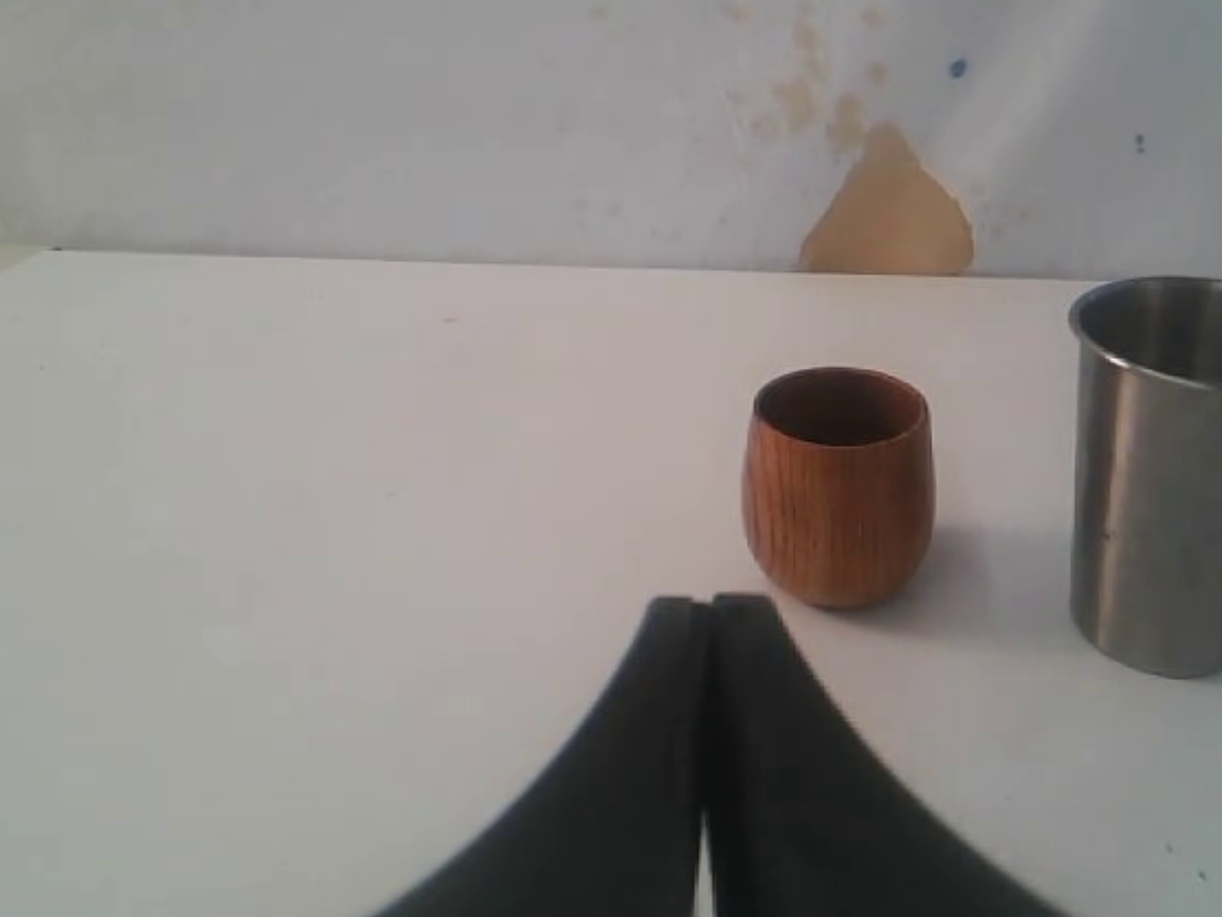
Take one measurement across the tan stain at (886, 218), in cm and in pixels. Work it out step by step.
Real size ≈ 9.9 cm
Edges: (886, 124), (886, 271)
Size in pixels = 271 − 124 = 147 px
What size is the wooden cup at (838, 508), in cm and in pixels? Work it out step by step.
Real size ≈ 9.4 cm
Edges: (838, 368), (838, 608)
Size in pixels = 608 − 368 = 240 px
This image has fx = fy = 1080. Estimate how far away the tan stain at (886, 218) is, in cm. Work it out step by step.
Depth = focal length × real size ÷ size in pixels = 1080 × 9.9 ÷ 147 = 72.7 cm
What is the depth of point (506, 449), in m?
0.536
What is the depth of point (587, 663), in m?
0.395
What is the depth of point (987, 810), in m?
0.330
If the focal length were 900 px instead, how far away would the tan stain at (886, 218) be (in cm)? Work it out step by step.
Depth = focal length × real size ÷ size in pixels = 900 × 9.9 ÷ 147 = 60.6 cm
